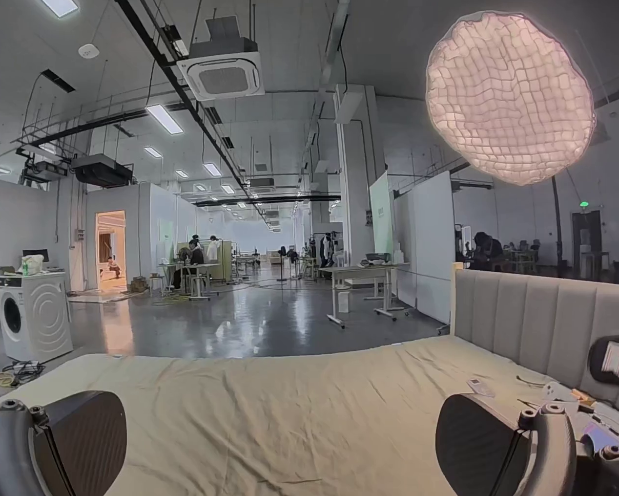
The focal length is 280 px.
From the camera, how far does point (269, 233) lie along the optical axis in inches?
306.21

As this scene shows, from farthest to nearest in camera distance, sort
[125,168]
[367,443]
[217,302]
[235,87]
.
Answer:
[125,168] → [217,302] → [235,87] → [367,443]

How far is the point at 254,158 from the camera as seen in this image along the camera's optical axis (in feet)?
27.531

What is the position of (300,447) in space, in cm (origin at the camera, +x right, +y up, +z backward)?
(-1.2, -48.8, -56.8)

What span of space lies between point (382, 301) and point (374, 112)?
15.636 feet

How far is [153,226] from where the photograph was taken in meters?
6.465

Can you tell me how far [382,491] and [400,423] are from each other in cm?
26.1

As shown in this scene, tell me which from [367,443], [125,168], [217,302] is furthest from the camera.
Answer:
[125,168]

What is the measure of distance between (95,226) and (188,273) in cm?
327.0

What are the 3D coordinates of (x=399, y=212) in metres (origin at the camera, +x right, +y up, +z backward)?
(1.488, 0.590, -4.435)

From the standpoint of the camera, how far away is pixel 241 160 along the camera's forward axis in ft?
27.503

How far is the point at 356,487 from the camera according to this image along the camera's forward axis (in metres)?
0.423

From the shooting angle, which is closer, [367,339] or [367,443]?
[367,443]

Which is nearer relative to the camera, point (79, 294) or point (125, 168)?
point (79, 294)

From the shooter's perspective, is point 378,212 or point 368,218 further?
point 368,218

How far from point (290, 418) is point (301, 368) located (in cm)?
37.0

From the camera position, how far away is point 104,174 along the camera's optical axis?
568.1cm

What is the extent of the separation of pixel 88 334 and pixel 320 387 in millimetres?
3633

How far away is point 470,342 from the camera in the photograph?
117.5cm

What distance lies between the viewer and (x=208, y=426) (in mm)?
631

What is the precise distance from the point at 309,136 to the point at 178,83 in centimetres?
463.1

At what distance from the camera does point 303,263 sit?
25.000ft

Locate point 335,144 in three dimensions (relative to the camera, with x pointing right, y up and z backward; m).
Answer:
(0.755, 2.905, -7.522)
